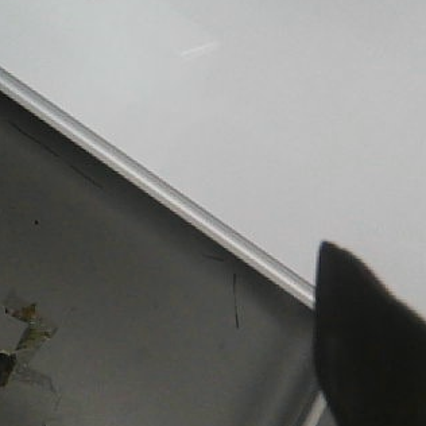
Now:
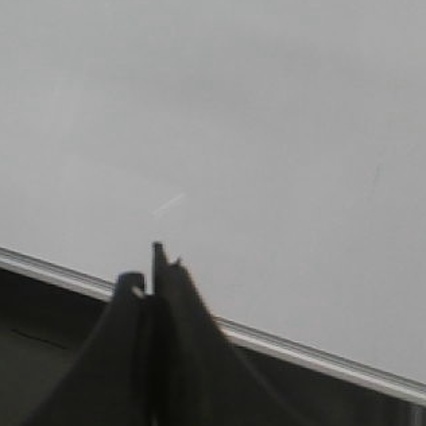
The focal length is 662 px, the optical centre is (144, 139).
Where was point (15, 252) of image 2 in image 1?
[41, 98]
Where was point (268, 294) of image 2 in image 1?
[294, 232]
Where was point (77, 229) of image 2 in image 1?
[115, 100]
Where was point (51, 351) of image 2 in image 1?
[42, 154]
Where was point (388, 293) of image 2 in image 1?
[421, 275]
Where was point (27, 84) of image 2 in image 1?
out of view
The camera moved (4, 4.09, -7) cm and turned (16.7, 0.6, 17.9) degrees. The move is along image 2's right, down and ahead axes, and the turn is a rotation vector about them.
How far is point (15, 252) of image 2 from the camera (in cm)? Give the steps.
Same point in image 1: (41, 98)
Lens distortion: small
Without the rotation = (41, 98) rotated by (-16.7, -0.6, -17.9) degrees = (53, 327)
Disparity in y = 327 - 252 = 75 px
Pixels from centre = 327 - 139 = 188 px
Depth = (focal length * move down - pixels from centre * move ahead) / disparity = (662 * 4.09 - 188 * (-7)) / 75 = (2707.58 - (-1316)) / 75 = 4023.58 / 75 = 53.6 cm
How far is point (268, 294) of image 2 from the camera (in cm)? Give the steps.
Same point in image 1: (294, 232)
Lens distortion: small
Without the rotation = (294, 232) rotated by (-16.7, -0.6, -17.9) degrees = (352, 383)
Disparity in y = 383 - 294 = 89 px
Pixels from centre = 383 - 139 = 244 px
Depth = (focal length * move down - pixels from centre * move ahead) / disparity = (662 * 4.09 - 244 * (-7)) / 89 = (2707.58 - (-1708)) / 89 = 4415.58 / 89 = 49.6 cm
